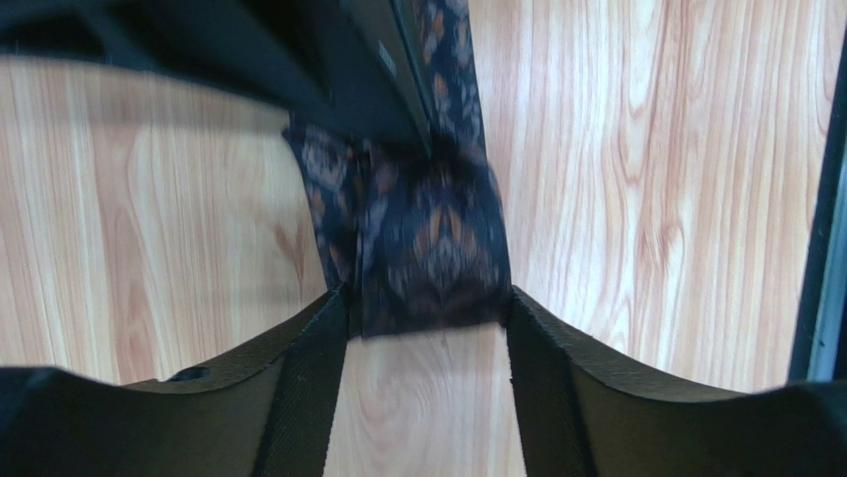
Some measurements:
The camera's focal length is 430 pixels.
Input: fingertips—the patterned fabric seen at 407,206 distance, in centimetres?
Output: The gap from the gripper tips to the patterned fabric seen at 407,206 is around 3.4 centimetres.
